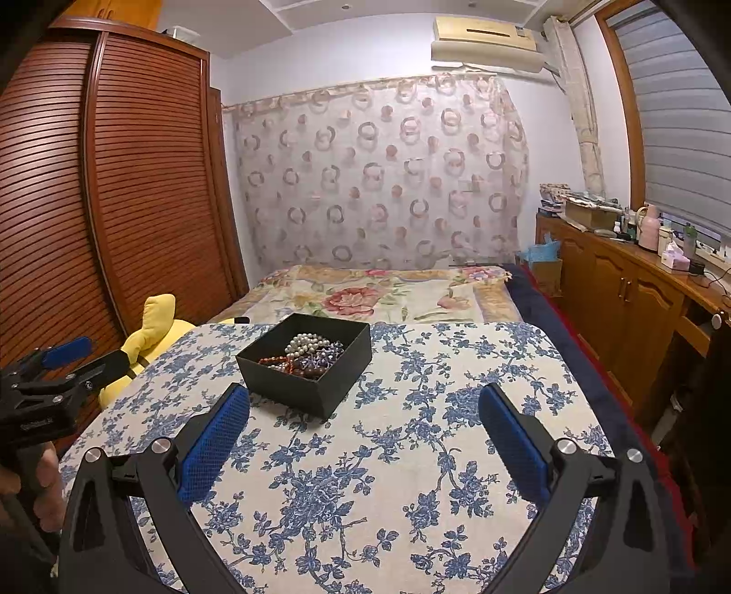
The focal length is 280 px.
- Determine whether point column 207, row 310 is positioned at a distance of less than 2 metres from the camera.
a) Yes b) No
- a
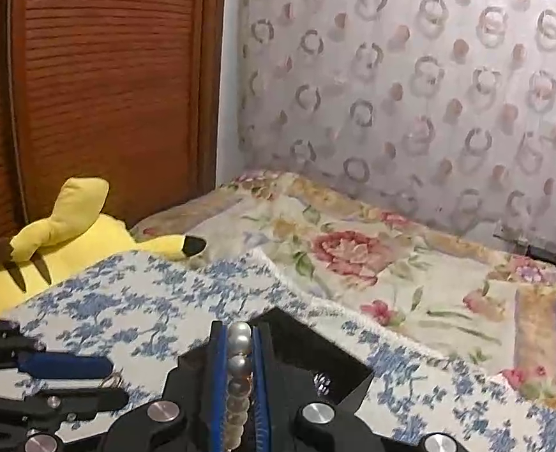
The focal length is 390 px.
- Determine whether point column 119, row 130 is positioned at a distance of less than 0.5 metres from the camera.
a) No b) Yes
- a
